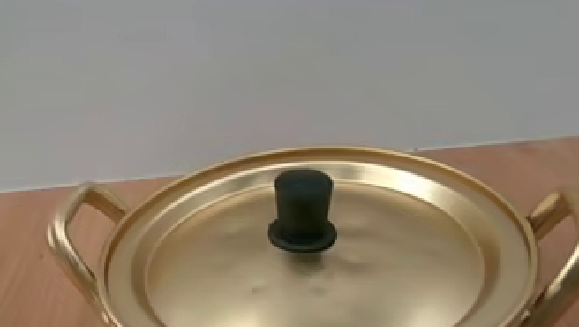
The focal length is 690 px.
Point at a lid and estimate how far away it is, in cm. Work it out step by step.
Location: (276, 264)
Opposite edges: (103, 272), (535, 272)
Size in the image = 535 − 103 = 432 px
Actual size ≈ 16.1 cm
Distance = focal length × actual size ÷ size in the image = 690 × 16.1 ÷ 432 = 25.7 cm
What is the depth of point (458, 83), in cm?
46.5
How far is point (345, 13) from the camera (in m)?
0.441
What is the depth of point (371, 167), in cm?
32.5
